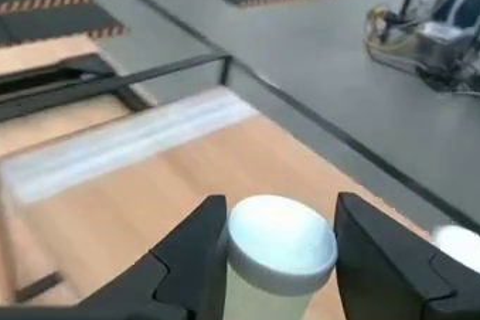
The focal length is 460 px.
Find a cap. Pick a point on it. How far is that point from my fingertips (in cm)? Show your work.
Where the fingertips would meet: at (275, 214), depth ≈ 10.9 cm
Cap: at (283, 248), depth ≈ 9.7 cm
Ahead = object depth - fingertip depth = 9.7 - 10.9 = -1.2 cm
Right of the fingertips ≈ 0.1 cm
Down from the fingertips ≈ 0.5 cm
Straight-line distance = √(ahead² + right² + down²) = √((-1.2)² + 0.1² + 0.5²) = 1.3 cm
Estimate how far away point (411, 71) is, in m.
2.723
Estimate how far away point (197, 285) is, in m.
0.067
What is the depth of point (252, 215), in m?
0.104
